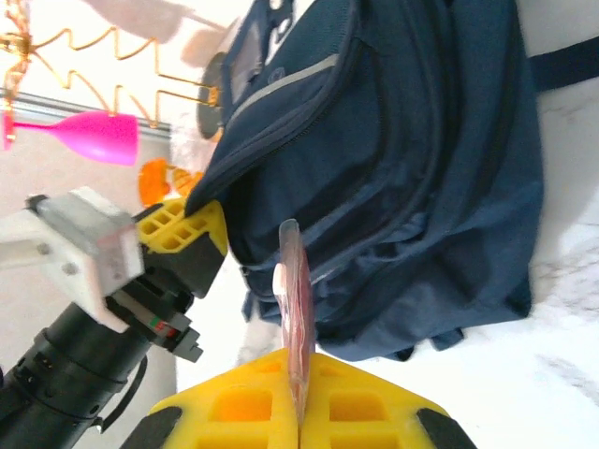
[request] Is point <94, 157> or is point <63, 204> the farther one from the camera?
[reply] point <94, 157>
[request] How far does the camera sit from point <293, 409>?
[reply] 2.5 in
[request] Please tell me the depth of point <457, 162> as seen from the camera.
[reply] 8.3 in
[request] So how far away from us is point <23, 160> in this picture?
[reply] 30.1 in
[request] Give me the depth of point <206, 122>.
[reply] 26.7 in
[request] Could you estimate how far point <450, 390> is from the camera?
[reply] 11.3 in
